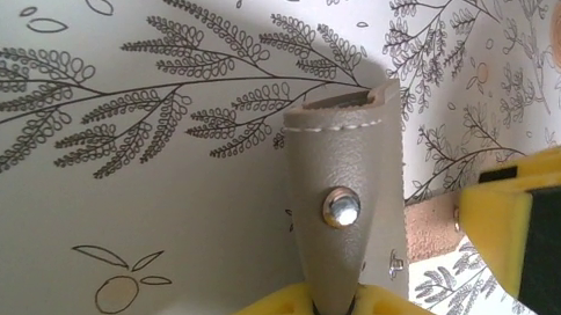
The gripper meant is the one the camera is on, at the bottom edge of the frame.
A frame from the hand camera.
- Please state the horizontal and vertical adjustment that aligns the gripper's axis with the card holder at (337, 202). Answer in centimeters. Return JSON. Positive means right and down.
- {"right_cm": 0.0, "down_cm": -3.2}
